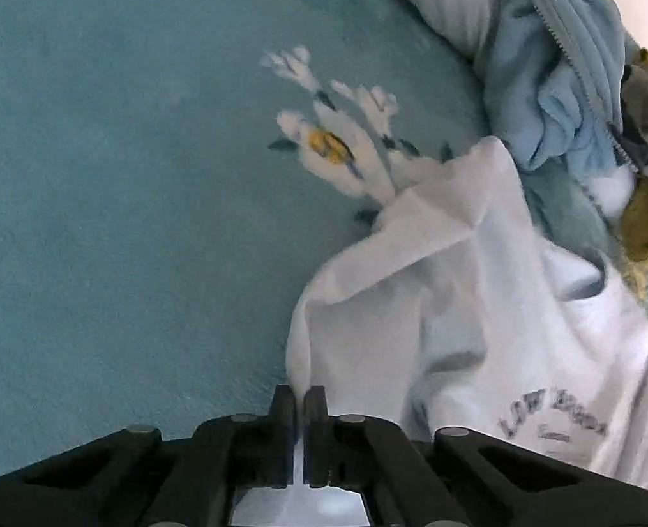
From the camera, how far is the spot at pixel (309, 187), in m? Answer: 0.214 m.
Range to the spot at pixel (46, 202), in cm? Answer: Roughly 13.9 cm.
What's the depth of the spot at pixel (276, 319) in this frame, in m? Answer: The spot at pixel (276, 319) sits about 0.182 m away.
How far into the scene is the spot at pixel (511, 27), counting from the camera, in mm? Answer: 296 mm.
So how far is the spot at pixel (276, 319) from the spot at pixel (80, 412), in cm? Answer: roughly 8.2 cm
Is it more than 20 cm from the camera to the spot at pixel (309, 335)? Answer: no
